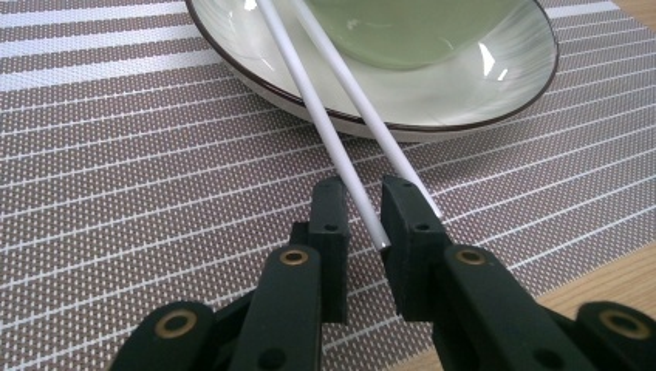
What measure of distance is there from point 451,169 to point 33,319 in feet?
0.524

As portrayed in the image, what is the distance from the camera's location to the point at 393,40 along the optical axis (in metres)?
0.141

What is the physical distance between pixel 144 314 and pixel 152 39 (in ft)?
0.445

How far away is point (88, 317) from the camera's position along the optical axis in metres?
0.102

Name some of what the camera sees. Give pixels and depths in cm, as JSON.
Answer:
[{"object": "plate", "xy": [495, 84], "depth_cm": 16.7}, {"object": "striped mat", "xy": [115, 170], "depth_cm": 12.8}]

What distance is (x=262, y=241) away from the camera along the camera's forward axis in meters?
0.122

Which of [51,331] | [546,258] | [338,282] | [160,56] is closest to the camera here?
[338,282]

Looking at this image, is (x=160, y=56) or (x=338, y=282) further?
(x=160, y=56)

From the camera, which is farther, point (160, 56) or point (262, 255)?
point (160, 56)

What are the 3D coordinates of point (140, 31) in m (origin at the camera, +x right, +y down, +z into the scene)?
(-0.097, -0.079, 0.171)

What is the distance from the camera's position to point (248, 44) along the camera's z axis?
0.162 meters

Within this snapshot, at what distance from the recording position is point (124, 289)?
0.352 feet

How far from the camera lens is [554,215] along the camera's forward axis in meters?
0.146

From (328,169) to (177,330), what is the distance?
9.6 cm

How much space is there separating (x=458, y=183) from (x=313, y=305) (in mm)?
110

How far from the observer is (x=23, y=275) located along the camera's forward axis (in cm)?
10.5

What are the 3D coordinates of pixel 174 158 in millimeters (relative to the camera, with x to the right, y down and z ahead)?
(-62, -11, 135)

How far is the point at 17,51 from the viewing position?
15.3cm
